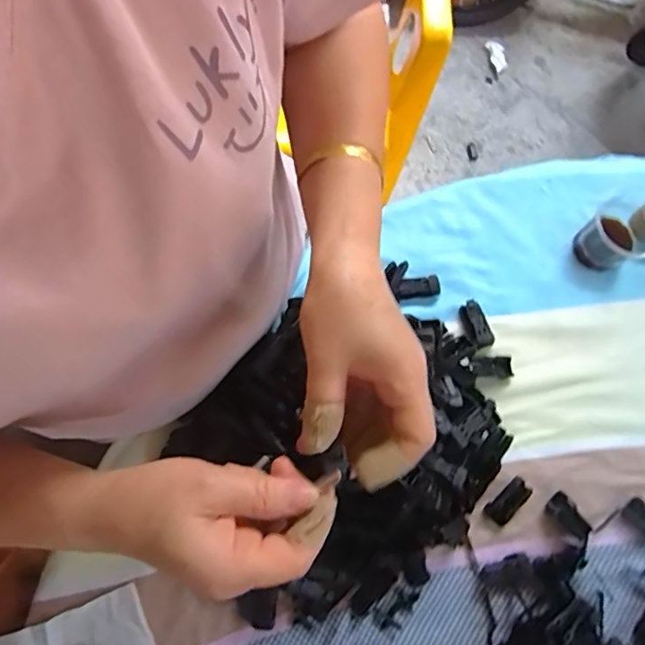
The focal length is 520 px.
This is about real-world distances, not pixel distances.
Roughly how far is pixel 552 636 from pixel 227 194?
1.484 feet

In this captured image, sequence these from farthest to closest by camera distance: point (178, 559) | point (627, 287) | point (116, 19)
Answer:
point (627, 287) → point (178, 559) → point (116, 19)

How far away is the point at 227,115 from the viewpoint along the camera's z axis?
0.708 ft

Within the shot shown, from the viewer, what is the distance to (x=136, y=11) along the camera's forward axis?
176mm

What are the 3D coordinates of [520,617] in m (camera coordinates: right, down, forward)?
(0.181, 0.270, 0.485)

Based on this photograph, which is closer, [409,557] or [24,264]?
[24,264]

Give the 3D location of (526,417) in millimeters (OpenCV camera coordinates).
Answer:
(197, 91, 507)

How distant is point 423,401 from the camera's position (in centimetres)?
26.2

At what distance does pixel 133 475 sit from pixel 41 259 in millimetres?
116

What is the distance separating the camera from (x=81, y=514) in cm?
25.7

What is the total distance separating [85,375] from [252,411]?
179 millimetres

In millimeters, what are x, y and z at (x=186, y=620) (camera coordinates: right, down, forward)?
(-120, 263, 471)

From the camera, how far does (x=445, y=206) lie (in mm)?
553

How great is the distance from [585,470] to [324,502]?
0.35 meters

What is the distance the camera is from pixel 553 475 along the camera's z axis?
0.50 metres

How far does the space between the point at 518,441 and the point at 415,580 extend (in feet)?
0.53

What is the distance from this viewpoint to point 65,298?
210 millimetres

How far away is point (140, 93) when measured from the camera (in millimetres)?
182

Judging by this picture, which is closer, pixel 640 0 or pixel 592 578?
pixel 592 578

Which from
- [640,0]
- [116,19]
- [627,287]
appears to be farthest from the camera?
[640,0]

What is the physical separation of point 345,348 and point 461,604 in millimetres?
345

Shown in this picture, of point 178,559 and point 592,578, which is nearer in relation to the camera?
point 178,559

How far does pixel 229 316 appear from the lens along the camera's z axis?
33.1 centimetres
